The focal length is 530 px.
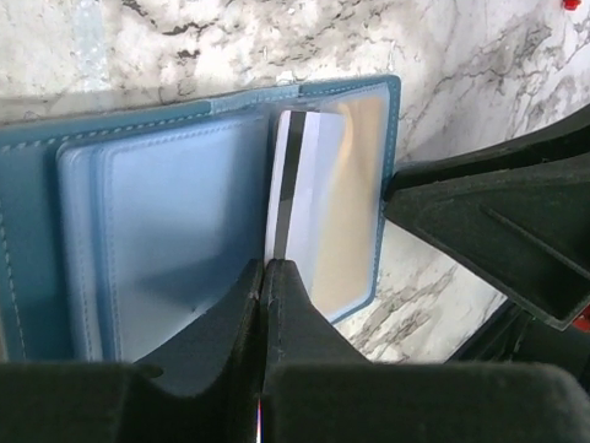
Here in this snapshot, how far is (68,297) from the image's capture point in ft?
0.41

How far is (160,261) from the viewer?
140 millimetres

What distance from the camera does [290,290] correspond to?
11.5 centimetres

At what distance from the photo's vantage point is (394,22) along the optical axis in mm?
199

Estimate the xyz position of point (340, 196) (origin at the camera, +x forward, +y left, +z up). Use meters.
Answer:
(0.196, -0.017, 0.009)

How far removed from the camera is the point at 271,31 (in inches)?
6.14

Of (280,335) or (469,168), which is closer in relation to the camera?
(280,335)

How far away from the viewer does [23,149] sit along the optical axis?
10.9 cm

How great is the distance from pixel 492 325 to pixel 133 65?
1.179 feet

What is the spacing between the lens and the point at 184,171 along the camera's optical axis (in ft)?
0.45

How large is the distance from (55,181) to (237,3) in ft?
0.23

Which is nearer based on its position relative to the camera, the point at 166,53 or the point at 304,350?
the point at 304,350

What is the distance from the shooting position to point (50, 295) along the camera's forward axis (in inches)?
4.75

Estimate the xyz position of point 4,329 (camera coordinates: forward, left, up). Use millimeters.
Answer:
(117, 64, -24)

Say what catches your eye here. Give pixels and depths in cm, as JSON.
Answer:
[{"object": "open blue card holder", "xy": [14, 234], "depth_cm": 11.1}]

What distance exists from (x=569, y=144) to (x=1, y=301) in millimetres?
205

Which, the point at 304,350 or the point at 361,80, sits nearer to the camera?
the point at 304,350
